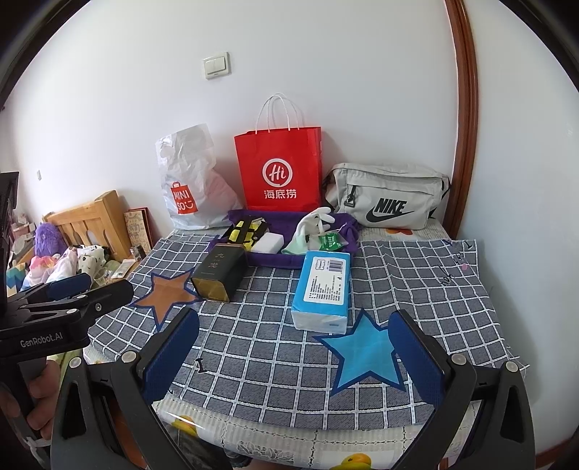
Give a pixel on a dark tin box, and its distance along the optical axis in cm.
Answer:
(219, 270), 41.5 cm

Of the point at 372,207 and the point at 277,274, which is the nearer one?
the point at 277,274

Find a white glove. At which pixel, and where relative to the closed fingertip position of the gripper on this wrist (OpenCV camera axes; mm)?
[313,222], offset (50, -97, 454)

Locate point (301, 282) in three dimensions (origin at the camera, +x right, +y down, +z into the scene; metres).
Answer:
(0.012, 0.064, 0.384)

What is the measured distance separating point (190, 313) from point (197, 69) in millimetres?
808

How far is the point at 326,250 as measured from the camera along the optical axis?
48.6cm

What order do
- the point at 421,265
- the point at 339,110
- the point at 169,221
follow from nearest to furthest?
1. the point at 421,265
2. the point at 339,110
3. the point at 169,221

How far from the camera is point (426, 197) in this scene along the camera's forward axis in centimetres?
55.3

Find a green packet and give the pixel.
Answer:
(329,241)

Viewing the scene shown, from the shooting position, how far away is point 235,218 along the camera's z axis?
2.103 ft

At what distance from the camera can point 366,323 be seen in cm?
36.4

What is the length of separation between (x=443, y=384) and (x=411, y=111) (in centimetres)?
74.7

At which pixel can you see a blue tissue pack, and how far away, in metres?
[323,289], 0.366 metres

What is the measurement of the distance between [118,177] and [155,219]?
304mm

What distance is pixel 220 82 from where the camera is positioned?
55.2cm

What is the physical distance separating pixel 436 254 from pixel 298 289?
1.280 feet

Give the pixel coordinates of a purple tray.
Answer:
(277, 260)

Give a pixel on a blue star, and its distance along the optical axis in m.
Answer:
(366, 351), 0.314 m

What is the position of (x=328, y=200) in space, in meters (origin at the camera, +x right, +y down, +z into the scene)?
(0.100, -0.134, 0.642)

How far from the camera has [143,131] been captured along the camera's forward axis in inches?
25.84

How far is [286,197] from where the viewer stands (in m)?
0.64

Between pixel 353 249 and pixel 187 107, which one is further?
pixel 187 107

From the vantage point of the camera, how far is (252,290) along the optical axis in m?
0.46
